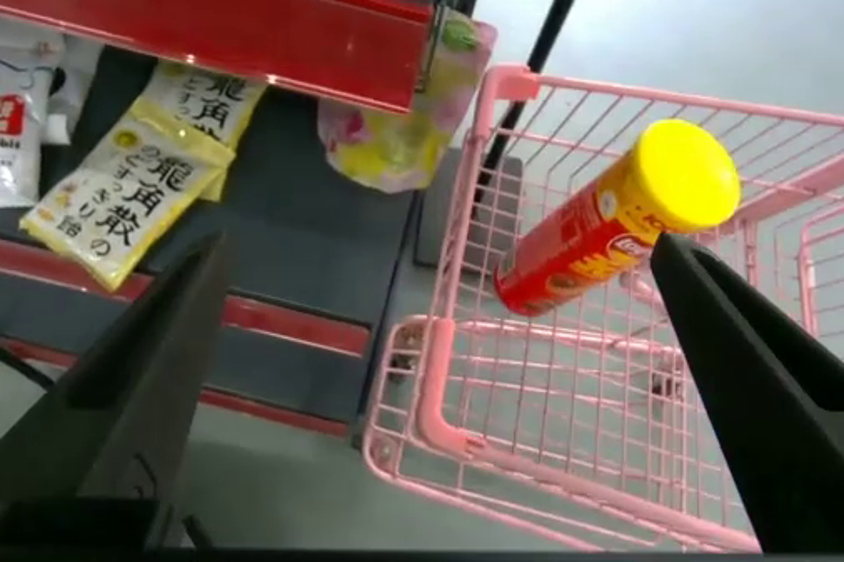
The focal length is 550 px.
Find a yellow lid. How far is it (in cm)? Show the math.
Position in the image: (684, 164)
Endpoints: (655, 124), (718, 224)
Apparent span = √((718 − 655)² + (224 − 124)²) = 118 px
Real span ≈ 6.8 cm
Depth = focal length × real span / apparent span = 550 × 6.8 / 118 = 31.7 cm
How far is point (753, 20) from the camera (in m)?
1.652
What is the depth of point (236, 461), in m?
0.986
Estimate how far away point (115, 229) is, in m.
0.551
